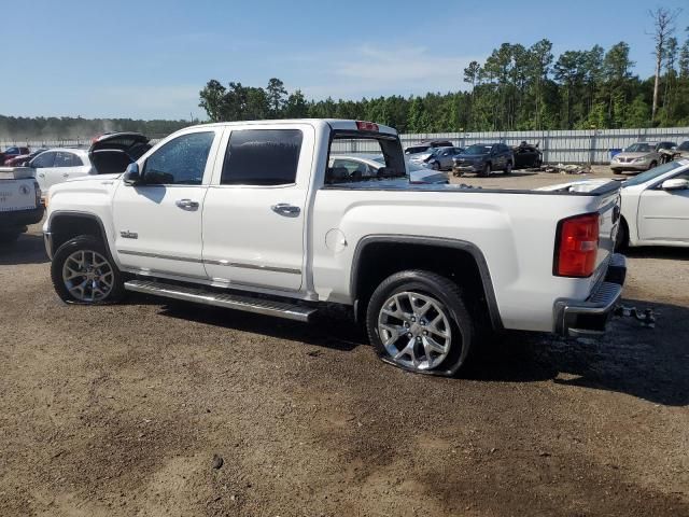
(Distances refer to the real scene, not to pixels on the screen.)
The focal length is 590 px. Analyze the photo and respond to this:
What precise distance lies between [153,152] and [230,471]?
11.6 feet

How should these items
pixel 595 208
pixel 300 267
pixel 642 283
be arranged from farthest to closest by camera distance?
pixel 642 283, pixel 300 267, pixel 595 208

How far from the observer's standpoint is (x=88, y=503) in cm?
295

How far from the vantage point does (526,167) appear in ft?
118

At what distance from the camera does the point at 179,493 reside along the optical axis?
3014mm

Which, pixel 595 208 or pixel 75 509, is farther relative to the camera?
pixel 595 208

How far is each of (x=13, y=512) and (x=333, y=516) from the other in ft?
5.18

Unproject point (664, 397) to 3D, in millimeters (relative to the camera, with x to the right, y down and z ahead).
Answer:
(2207, 961, 4047)

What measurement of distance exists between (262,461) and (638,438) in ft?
7.31

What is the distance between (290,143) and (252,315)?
6.55 ft

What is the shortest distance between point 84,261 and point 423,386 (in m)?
4.06

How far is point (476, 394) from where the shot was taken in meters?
4.12

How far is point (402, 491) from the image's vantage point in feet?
9.87

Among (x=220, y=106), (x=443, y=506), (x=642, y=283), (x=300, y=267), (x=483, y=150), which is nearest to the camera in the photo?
(x=443, y=506)

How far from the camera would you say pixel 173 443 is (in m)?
3.52

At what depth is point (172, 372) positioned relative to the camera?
460 cm

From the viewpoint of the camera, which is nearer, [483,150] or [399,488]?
[399,488]

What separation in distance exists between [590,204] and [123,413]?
332cm

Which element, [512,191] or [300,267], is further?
[300,267]

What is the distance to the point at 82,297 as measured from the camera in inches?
254

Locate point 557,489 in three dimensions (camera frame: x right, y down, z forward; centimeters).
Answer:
(109, 118, 300)

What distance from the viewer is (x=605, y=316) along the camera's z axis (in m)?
3.73

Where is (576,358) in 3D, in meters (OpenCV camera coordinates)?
(1.91, 0.82, 4.83)
